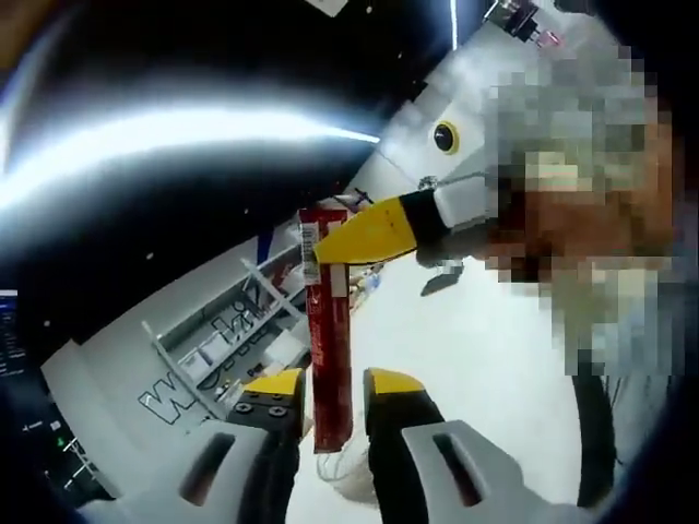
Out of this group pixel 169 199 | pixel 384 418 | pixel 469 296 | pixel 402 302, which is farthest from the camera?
pixel 169 199

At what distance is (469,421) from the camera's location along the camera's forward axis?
0.685 ft

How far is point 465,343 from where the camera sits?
345mm

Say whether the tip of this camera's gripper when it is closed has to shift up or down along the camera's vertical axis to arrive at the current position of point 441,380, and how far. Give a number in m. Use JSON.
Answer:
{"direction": "down", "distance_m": 0.142}

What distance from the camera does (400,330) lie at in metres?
0.651

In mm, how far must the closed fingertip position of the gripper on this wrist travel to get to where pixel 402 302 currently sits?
737

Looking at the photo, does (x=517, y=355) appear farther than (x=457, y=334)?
No

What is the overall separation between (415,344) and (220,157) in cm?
242.7

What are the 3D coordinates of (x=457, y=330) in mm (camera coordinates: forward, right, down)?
(397, 222, 126)

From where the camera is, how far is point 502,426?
0.523 feet

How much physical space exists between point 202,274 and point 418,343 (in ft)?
10.737

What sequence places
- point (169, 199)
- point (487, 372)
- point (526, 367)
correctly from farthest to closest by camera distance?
point (169, 199) > point (487, 372) > point (526, 367)

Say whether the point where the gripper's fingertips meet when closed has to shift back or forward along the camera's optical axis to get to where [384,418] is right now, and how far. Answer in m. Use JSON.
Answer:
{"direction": "back", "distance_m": 0.061}

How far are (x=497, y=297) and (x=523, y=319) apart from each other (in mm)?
99

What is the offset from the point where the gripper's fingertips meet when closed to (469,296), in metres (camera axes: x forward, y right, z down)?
(0.319, 0.275, 0.017)

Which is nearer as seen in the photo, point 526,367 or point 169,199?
point 526,367

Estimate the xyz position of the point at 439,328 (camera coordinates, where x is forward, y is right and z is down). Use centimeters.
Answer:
(46.4, 21.3, 13.8)

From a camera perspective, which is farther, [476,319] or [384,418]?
[476,319]

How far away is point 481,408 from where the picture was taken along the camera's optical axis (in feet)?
0.687

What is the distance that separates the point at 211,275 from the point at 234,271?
388 mm

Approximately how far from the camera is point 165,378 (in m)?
1.798

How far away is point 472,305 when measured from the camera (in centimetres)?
40.7

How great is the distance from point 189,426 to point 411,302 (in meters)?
2.682

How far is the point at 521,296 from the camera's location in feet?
0.930

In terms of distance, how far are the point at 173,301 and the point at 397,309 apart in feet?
9.581

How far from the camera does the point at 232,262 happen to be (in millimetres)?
3328

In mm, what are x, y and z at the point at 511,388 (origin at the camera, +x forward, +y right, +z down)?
(191, 202, 147)
